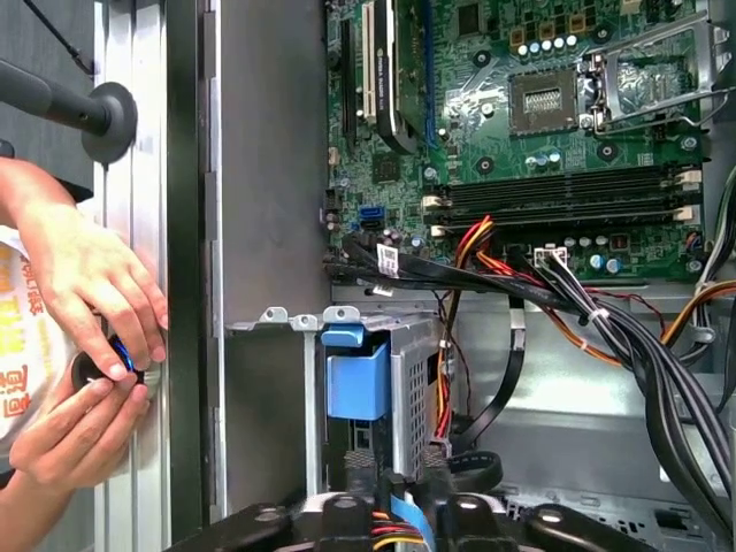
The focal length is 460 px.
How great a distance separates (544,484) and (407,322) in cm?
17.5

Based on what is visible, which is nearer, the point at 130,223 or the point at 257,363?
the point at 257,363

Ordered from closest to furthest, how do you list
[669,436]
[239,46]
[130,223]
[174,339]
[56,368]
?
[669,436] → [174,339] → [239,46] → [130,223] → [56,368]

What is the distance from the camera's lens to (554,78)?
0.293 meters

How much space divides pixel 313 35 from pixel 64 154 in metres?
1.807

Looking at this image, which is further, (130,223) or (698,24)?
(130,223)

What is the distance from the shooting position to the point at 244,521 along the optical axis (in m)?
0.100

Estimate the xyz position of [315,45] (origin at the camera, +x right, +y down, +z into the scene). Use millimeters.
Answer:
(-38, -180, 347)

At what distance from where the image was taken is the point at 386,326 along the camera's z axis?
8.19 inches

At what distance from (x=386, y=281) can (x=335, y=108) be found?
161 millimetres

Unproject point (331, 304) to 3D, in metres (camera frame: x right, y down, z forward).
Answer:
(-0.027, 0.018, 0.361)

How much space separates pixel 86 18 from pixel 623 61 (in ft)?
6.524

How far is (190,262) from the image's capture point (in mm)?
206

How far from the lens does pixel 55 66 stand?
1712 mm

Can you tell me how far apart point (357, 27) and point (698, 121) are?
23.9 centimetres

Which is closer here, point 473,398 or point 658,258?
point 658,258

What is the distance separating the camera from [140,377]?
0.426m

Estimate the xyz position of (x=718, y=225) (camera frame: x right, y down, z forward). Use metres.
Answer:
(0.202, -0.031, 0.258)

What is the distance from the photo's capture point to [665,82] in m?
0.267

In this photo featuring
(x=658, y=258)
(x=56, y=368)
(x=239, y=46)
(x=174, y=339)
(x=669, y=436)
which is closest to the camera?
(x=669, y=436)

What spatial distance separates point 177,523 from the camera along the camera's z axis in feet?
0.678

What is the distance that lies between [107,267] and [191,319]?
10.57 inches

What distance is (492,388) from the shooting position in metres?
0.323
